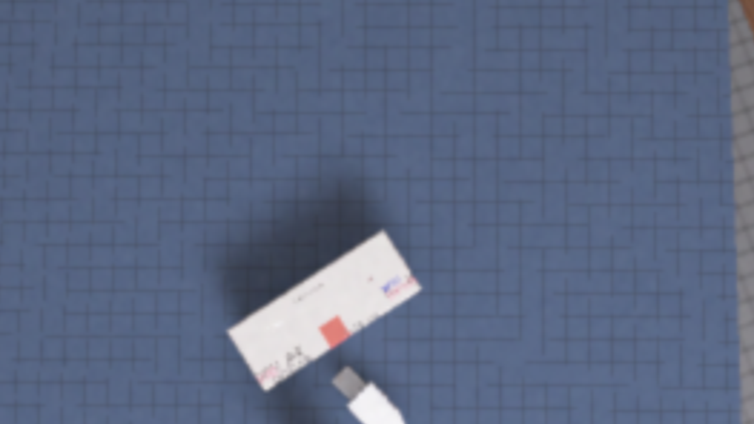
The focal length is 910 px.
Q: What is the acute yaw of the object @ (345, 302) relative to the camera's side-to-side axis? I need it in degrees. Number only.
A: 33
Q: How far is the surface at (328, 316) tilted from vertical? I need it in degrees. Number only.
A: 90
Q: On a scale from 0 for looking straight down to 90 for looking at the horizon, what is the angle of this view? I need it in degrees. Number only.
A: 4
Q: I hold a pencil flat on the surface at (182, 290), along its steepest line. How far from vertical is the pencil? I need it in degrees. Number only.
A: 90
